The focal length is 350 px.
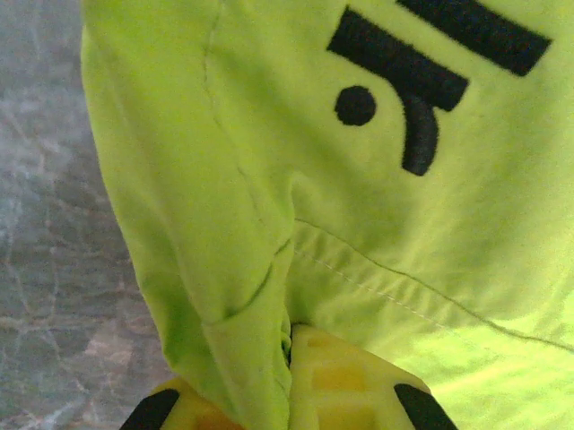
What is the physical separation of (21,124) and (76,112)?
0.010 metres

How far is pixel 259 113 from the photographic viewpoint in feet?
0.212

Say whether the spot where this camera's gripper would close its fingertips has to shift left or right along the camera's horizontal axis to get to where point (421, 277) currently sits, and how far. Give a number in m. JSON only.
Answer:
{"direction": "right", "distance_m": 0.033}

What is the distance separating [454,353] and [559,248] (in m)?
0.040

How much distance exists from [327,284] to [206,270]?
1.29 inches

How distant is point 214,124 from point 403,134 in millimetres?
36

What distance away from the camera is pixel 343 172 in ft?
0.233

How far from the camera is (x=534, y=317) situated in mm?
95

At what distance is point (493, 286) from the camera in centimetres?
8.8

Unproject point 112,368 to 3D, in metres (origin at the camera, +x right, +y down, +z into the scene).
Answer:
(-0.047, 0.043, 0.098)

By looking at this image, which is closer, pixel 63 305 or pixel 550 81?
pixel 550 81

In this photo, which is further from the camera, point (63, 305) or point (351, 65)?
point (63, 305)

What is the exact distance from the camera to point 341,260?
8.2cm

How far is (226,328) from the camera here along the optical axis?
0.210ft

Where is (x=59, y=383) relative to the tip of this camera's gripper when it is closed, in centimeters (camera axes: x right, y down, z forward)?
(-6.5, 1.4, 0.7)

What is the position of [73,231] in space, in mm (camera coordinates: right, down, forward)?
(-44, 3, 73)

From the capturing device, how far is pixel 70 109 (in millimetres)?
60

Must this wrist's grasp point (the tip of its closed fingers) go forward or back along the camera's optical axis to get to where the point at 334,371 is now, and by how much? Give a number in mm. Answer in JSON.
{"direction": "back", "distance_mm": 23}

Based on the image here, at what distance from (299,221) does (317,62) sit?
0.032 m

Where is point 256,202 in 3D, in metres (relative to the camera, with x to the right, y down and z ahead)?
(-0.005, -0.003, 0.069)

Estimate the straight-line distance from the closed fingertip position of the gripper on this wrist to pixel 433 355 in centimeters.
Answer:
4.3

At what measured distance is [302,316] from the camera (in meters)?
0.088

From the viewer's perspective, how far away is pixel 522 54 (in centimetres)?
6.1
